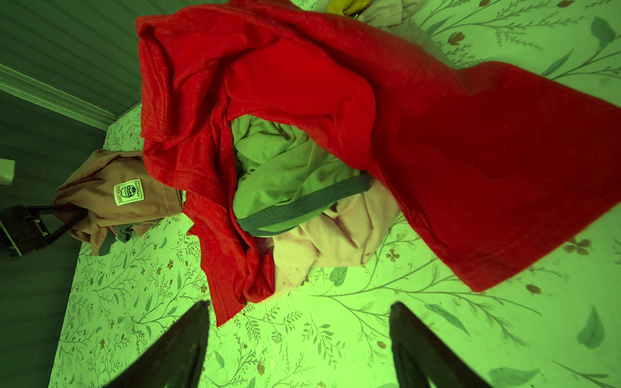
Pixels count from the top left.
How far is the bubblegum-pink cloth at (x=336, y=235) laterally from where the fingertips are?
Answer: right: 4.0 centimetres
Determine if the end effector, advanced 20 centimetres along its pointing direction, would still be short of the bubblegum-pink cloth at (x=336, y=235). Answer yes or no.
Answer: no
